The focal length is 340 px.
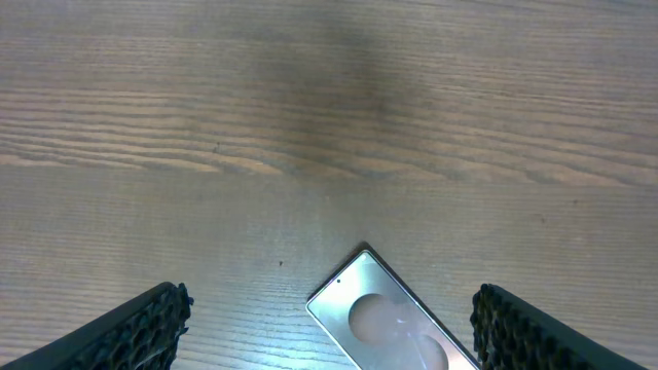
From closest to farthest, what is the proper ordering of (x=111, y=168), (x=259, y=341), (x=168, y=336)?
(x=168, y=336) < (x=259, y=341) < (x=111, y=168)

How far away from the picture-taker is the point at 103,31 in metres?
0.354

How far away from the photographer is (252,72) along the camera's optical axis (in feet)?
1.138

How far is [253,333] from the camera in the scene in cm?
30.5

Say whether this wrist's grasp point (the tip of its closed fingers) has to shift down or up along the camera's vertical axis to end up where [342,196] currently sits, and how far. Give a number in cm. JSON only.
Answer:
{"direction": "up", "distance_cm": 2.3}

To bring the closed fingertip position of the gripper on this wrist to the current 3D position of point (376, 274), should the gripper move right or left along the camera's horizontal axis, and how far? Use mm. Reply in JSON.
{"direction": "right", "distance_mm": 43}

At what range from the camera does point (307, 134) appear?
336 mm

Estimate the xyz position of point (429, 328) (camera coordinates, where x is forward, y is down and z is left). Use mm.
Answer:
(306, 131, -90)

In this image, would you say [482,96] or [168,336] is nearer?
[168,336]

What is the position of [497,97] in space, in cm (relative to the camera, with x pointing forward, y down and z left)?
(34.3, -9.1, -17.1)

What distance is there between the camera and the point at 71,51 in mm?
350

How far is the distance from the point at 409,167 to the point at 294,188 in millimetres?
116

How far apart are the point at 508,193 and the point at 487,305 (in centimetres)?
27.3

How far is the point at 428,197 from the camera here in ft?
1.070

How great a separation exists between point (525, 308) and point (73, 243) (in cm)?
38.1

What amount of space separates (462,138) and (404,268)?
14.3 cm

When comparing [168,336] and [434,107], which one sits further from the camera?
[434,107]

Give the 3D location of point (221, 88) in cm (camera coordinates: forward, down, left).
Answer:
(34.4, -10.0, 11.4)

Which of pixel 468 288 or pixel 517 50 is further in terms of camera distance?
pixel 517 50

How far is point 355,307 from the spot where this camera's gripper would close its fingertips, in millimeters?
228

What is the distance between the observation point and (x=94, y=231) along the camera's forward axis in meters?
0.320

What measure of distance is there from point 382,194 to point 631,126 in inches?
10.52

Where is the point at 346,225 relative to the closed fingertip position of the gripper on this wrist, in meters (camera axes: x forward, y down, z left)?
(0.226, 0.005, -0.016)

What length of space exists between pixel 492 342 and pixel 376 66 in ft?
1.018

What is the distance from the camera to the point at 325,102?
1.121ft

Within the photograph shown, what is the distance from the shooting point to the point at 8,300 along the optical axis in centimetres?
30.9

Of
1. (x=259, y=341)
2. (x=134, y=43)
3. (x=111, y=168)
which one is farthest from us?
(x=134, y=43)
